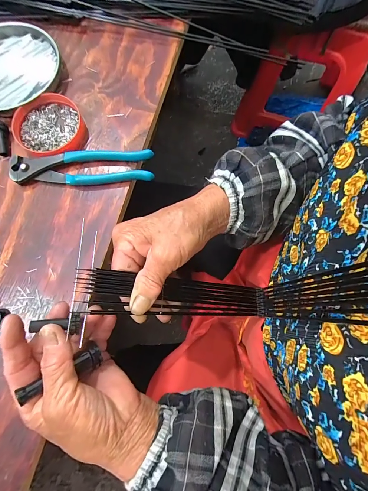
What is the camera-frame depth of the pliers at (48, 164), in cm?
29.2
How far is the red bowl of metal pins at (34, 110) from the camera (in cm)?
30.2
